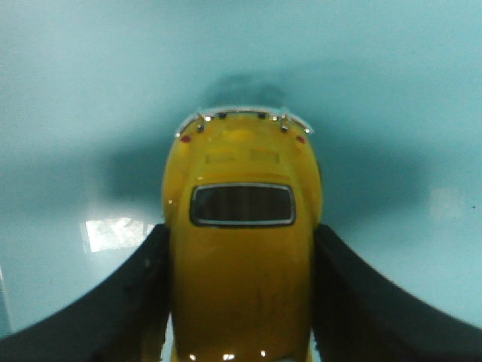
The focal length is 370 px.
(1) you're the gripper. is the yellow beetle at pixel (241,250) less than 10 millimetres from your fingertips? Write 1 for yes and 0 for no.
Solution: 0
